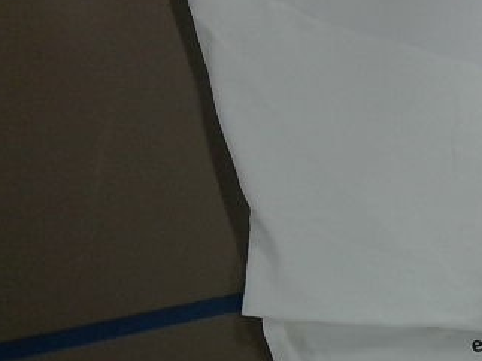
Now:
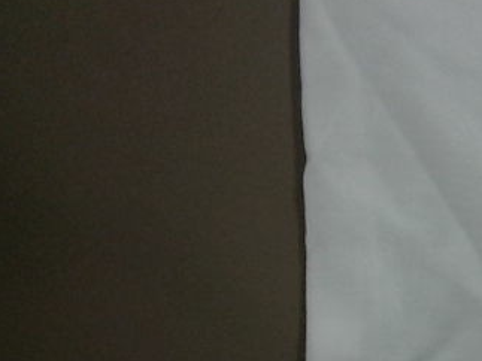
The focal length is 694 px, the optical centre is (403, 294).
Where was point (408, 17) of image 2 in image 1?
out of view
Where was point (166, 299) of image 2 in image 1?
out of view
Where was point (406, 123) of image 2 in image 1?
out of view
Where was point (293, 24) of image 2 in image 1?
out of view
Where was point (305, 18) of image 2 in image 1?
out of view
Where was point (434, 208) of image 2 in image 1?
out of view
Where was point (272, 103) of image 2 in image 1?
out of view
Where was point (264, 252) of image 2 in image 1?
out of view
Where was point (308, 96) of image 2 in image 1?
out of view
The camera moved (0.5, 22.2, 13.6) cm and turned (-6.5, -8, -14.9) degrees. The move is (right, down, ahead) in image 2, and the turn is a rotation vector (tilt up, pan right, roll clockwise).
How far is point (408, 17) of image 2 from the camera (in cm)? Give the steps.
In image 1: out of view, so can't triangulate
Estimated depth ≈ 18.7 cm
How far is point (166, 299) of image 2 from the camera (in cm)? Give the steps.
In image 1: out of view, so can't triangulate
Estimated depth ≈ 16.0 cm
